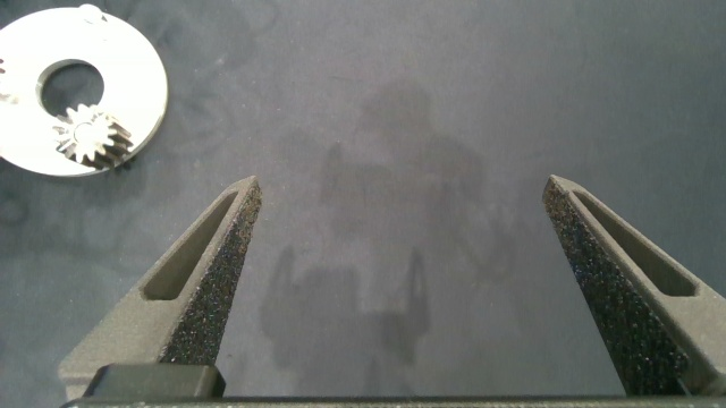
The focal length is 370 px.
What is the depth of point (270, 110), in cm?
30.8
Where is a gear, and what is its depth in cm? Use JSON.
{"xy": [94, 141], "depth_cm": 25.2}
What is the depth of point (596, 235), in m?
0.094
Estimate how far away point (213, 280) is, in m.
0.088
